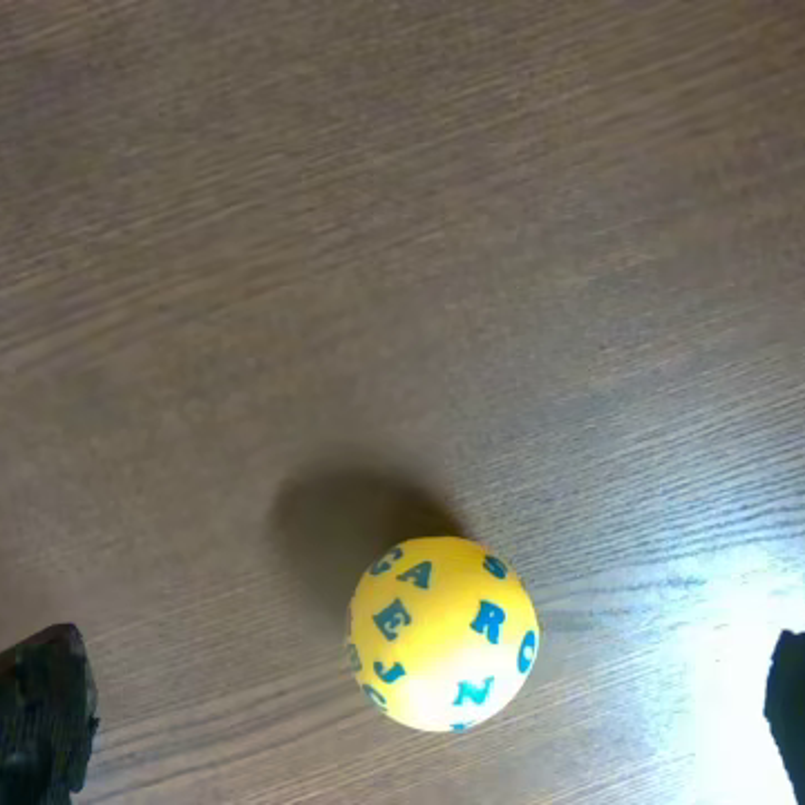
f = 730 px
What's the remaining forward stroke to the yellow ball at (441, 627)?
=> 105 mm forward.
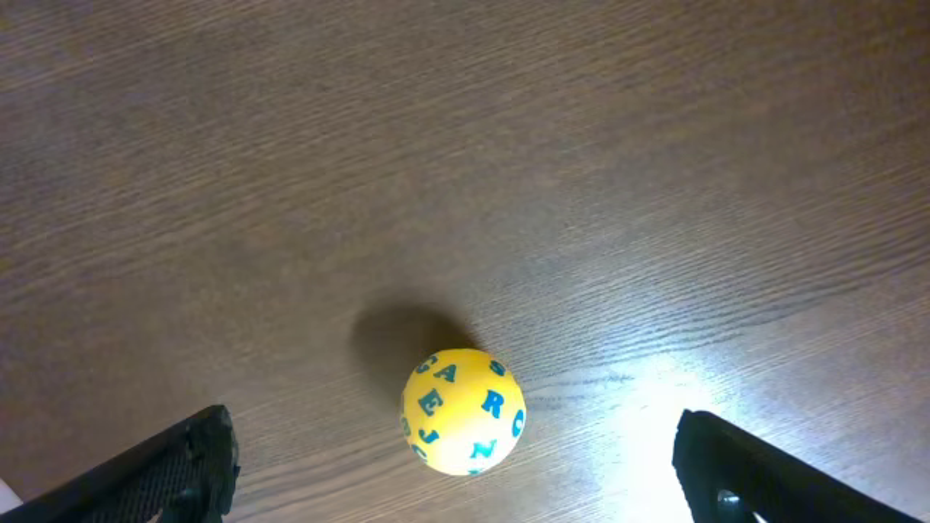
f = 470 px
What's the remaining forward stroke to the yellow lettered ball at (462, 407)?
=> 105 mm forward.
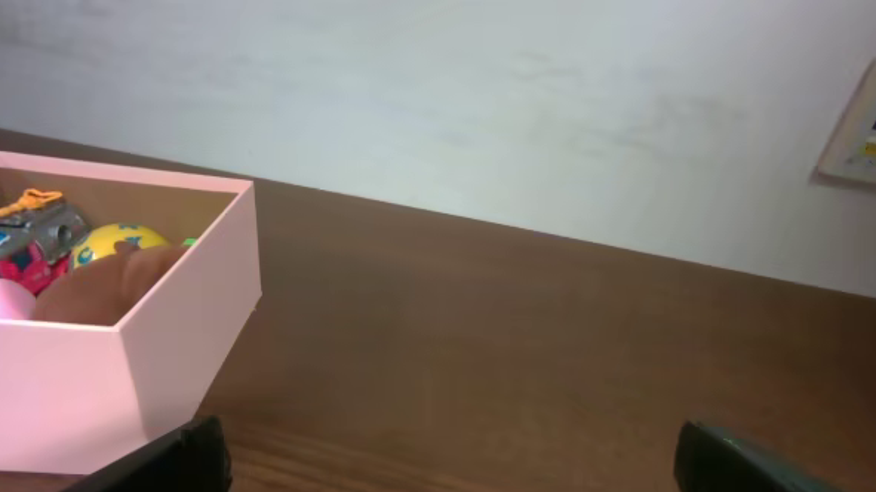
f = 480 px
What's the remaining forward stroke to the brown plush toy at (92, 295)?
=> 167 mm forward.
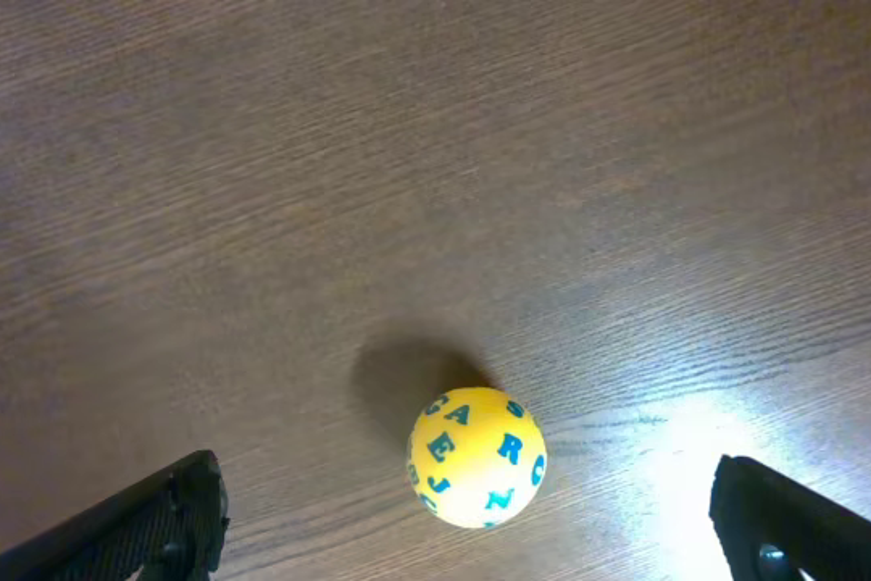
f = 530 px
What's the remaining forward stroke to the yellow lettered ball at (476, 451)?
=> 106 mm forward.
